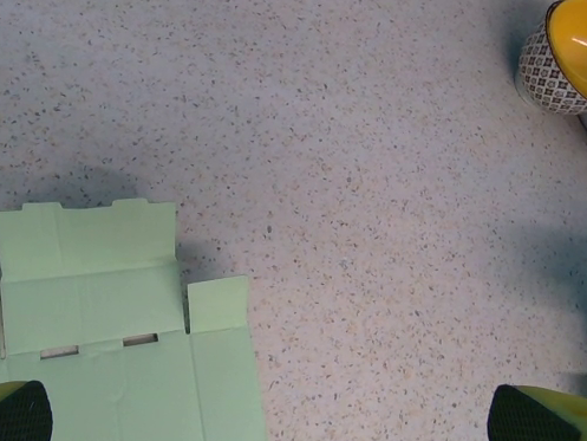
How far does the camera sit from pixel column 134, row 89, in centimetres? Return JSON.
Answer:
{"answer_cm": 31.9}
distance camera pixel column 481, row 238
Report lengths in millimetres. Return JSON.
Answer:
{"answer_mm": 419}
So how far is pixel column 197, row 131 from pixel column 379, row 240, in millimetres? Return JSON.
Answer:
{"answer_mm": 164}
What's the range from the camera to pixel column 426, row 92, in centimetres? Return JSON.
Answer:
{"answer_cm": 44.6}
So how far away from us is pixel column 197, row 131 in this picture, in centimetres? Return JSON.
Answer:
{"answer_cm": 33.1}
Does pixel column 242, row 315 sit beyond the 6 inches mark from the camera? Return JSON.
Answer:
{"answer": true}
